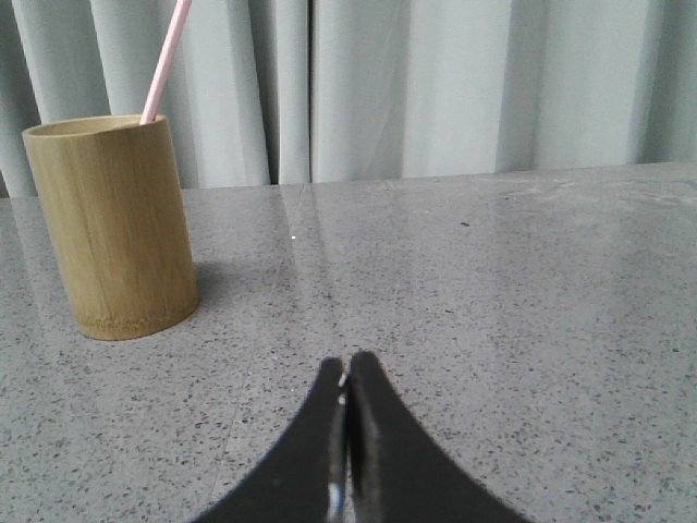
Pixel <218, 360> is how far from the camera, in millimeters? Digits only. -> 310
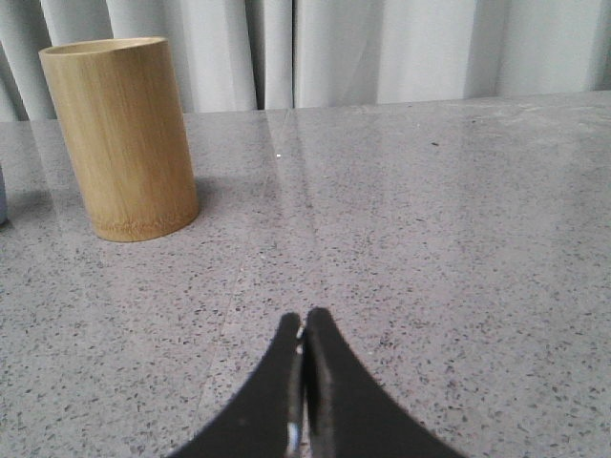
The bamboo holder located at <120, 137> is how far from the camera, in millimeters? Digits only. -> 301
